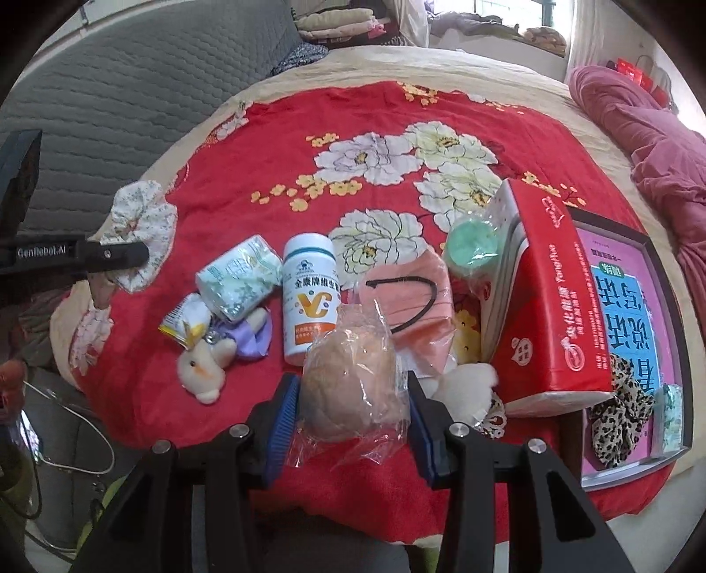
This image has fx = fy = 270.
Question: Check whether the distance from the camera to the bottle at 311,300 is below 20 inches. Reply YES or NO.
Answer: YES

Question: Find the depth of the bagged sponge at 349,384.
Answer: 3.6 inches

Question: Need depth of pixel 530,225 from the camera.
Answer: 6.1 inches

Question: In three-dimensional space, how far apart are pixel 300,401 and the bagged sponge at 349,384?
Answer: 1.1 inches

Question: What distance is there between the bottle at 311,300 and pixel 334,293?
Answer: 0.8 inches

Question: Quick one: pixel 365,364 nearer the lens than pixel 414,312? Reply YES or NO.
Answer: YES

